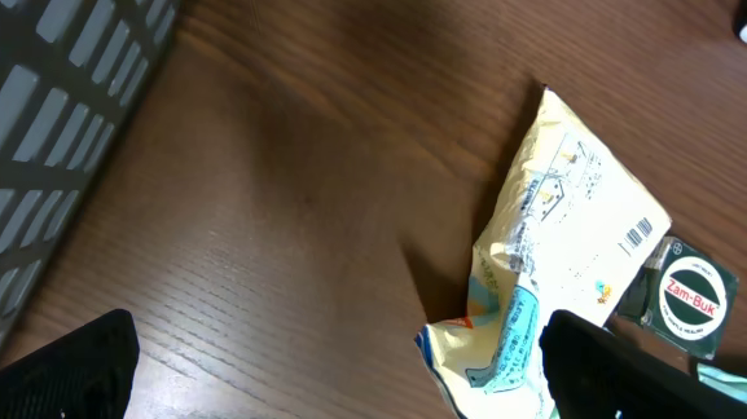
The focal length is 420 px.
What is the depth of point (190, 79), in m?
0.264
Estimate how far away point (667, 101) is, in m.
0.318
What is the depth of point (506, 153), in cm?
29.4
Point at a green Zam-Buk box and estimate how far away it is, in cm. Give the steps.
Position in the image: (676, 301)
Edges: (662, 336), (706, 256)
Span in the image = √((706 - 662)² + (336 - 256)²) = 91 px
Physical span ≈ 6.4 cm
Depth = focal length · physical span / span in the image = 420 · 6.4 / 91 = 29.5 cm
